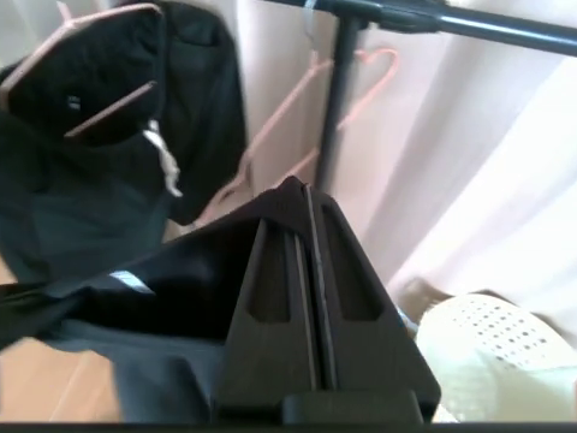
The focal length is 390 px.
### Is the spot at column 416, row 122 set back farther from the camera than the spot at column 55, row 383?
No

### How much greater is the camera distance to the spot at column 493, row 248 than to the spot at column 12, row 114?
Approximately 48.0 centimeters

### Tell me the distance between the camera and the spot at column 280, row 170.
Approximately 91.5 centimeters

### the depth at the spot at column 558, row 403?
Approximately 106.7 centimeters

### Check whether the distance from the camera to the spot at column 423, row 187 is below 49 centimeters.
No

### how far is it the spot at column 558, row 403 to the spot at column 423, row 187
Approximately 74.9 centimeters

